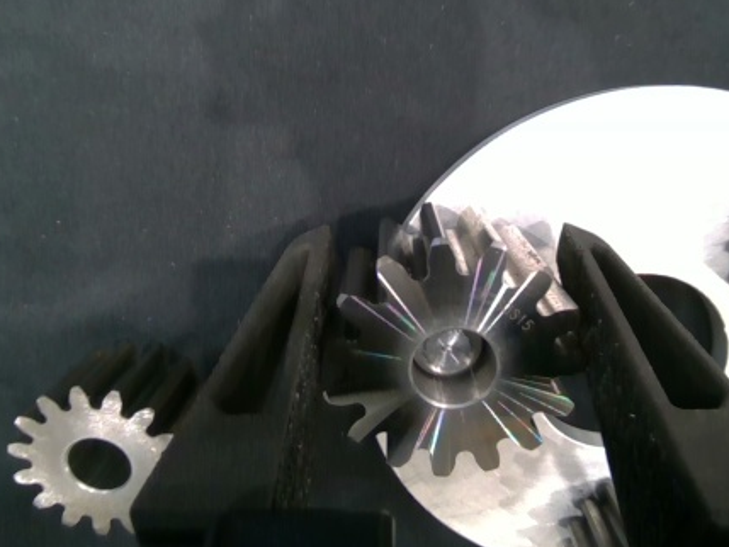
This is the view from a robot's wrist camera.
> Give the depth of the spot at x=711, y=78 relative to the camera. Measure in centimetres. Round it. Just the number.
12
> Can you tell how far the spot at x=277, y=160 is from the camera, in centimetres? Round it. Just the number.
13
> Say which is nearer to the lens: the spot at x=672, y=235 or the spot at x=381, y=478.
spot at x=672, y=235
> Give me the depth of the spot at x=724, y=264. Measure in centimetres. Round it. Just the number.
13
> Tell me the distance from the camera to the spot at x=692, y=12. Measure in centimetres. Round it. Just the number.
12
> Compute the depth of the spot at x=97, y=398 in camera coordinates. Measure in centimetres. Round it. Just the number.
13
> What's the straight distance from the spot at x=724, y=264 over to the spot at x=97, y=398, in centimetres? Round it. Just the number.
15
